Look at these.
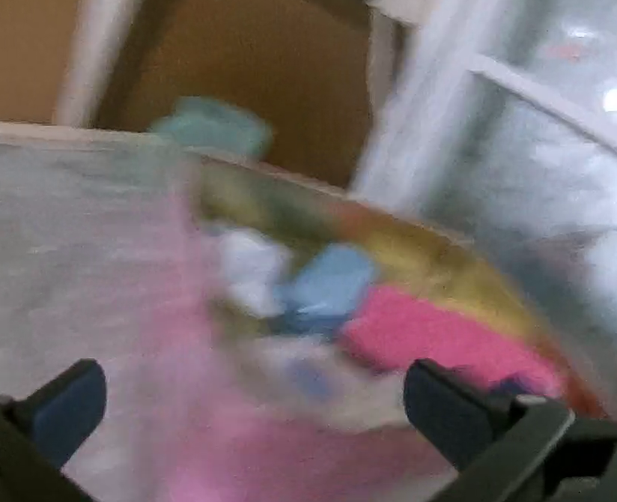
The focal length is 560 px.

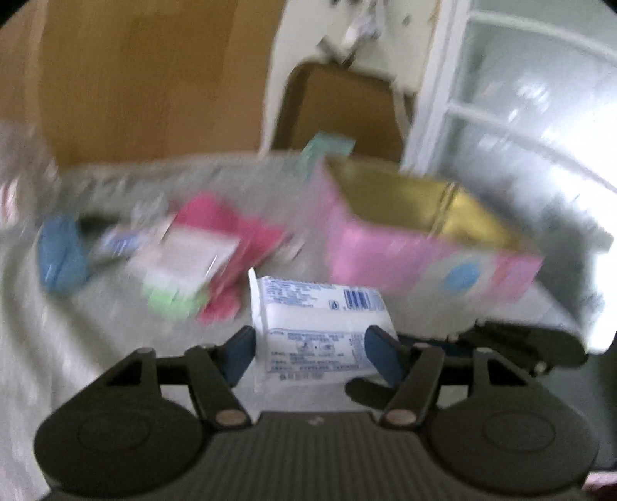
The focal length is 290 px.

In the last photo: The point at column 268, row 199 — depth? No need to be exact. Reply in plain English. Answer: The camera's distance to the point at column 268, row 199 comes out to 44 centimeters.
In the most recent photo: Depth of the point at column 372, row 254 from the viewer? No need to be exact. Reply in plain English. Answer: The distance between the lens and the point at column 372, row 254 is 26 centimeters.
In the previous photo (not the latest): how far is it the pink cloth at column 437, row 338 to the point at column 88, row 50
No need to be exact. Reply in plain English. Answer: The direct distance between the pink cloth at column 437, row 338 and the point at column 88, row 50 works out to 36 centimeters.
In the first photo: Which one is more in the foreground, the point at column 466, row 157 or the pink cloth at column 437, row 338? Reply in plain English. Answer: Comparing how far the point at column 466, row 157 and the pink cloth at column 437, row 338 are from the camera, the nearer is the pink cloth at column 437, row 338.
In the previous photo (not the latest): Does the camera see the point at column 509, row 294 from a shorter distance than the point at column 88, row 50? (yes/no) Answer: no
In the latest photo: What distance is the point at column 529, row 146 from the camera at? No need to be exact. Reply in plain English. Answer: Looking through the camera, the point at column 529, row 146 is about 43 centimeters away.
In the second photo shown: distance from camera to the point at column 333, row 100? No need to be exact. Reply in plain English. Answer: The camera is separated from the point at column 333, row 100 by 48 centimeters.
